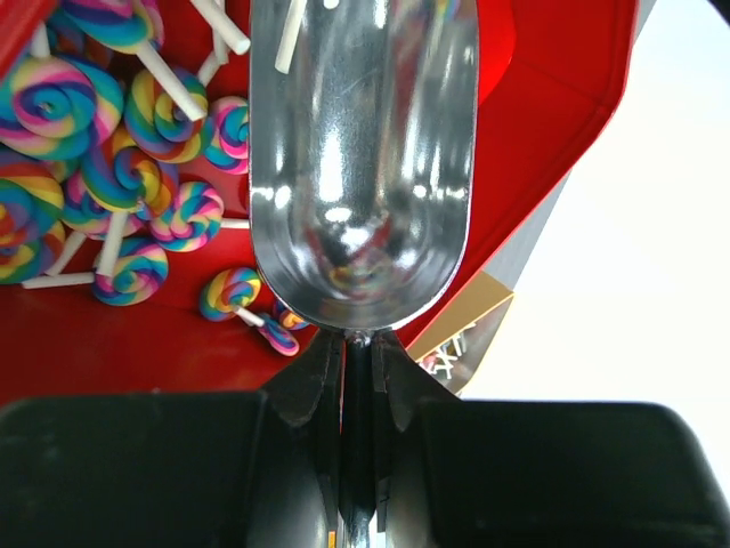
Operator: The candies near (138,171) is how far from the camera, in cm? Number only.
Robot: 13.4
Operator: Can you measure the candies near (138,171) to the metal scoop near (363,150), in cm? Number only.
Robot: 7.0
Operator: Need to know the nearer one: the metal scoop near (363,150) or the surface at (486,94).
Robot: metal scoop near (363,150)
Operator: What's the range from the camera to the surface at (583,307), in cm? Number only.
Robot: 48.5
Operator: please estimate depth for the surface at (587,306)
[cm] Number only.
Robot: 48.1
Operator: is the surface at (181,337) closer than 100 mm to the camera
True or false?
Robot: False
